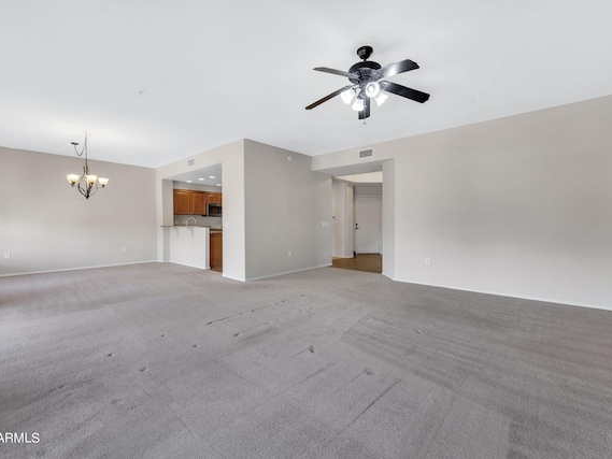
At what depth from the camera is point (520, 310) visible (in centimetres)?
349

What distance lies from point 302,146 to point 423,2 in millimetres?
3876

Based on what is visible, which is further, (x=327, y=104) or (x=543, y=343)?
(x=327, y=104)

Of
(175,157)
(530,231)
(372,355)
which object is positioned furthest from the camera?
(175,157)

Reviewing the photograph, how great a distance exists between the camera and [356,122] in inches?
169

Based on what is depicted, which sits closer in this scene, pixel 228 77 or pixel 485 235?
pixel 228 77

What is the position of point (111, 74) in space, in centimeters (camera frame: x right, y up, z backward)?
(-212, 169, -293)

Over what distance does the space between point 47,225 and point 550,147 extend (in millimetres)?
9748

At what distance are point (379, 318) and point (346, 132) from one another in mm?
3272

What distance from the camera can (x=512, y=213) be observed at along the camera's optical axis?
410cm

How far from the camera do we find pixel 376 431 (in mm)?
1485

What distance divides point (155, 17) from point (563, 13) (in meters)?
3.19

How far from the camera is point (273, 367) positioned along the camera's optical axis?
7.04 ft

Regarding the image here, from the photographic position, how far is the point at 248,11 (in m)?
2.06

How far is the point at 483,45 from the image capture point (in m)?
2.45

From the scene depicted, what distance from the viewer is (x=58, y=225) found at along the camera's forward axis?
20.7ft

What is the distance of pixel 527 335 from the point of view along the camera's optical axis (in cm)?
273

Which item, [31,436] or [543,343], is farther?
[543,343]

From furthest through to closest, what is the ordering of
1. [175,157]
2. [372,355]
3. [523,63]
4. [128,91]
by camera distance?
[175,157] > [128,91] > [523,63] > [372,355]

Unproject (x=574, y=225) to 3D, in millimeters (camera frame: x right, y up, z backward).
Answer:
(3687, 58, -3677)

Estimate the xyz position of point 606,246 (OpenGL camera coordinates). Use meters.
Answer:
(3.92, -0.23, -3.50)

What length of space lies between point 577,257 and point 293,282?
13.9 ft

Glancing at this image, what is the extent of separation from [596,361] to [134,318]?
456cm
